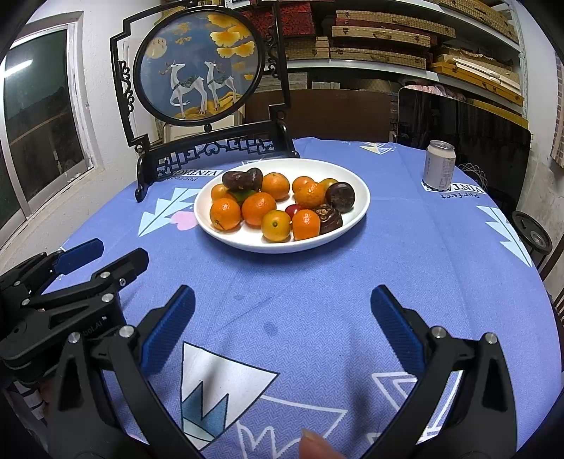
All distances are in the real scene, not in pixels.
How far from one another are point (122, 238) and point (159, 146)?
9.82 inches

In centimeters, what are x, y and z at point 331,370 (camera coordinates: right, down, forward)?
(3.9, 11.7, 14.0)

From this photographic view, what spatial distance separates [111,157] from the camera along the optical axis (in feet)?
3.260

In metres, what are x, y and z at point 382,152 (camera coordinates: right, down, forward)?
(0.266, -0.189, 0.508)

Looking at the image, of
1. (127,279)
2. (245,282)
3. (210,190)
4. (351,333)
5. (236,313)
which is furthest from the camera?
(210,190)

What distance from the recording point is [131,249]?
0.278 meters

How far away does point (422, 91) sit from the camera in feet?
2.372

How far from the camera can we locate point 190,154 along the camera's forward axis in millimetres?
474

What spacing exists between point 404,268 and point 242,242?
0.594 feet

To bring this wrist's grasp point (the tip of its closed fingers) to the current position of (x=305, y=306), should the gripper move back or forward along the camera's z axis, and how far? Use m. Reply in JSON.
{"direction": "forward", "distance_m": 0.064}

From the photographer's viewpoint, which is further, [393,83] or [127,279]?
[393,83]

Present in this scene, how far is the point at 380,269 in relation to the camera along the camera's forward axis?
0.717ft

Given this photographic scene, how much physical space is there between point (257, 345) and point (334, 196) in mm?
203

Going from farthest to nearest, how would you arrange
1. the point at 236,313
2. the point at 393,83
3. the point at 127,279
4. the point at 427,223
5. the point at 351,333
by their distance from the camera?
the point at 393,83, the point at 427,223, the point at 236,313, the point at 351,333, the point at 127,279

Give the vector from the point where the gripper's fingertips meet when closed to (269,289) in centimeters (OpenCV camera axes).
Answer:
(-1.4, 3.0, 8.5)

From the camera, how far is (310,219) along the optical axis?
0.229 metres

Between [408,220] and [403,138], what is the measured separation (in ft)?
2.811

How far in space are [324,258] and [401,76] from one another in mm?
1231

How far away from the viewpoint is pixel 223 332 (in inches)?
6.93

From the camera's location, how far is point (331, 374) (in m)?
0.138

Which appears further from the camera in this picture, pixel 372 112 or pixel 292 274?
pixel 372 112

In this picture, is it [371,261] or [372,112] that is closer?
[371,261]

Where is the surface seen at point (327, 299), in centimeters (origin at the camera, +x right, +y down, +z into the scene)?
(4.3, 7.3, 19.7)

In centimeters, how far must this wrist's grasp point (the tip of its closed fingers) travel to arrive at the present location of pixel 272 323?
7.5

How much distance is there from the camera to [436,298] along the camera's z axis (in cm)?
17.3

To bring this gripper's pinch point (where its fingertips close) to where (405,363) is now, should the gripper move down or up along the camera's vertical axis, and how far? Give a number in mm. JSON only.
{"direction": "down", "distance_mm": 20}

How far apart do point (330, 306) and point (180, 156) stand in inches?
18.47
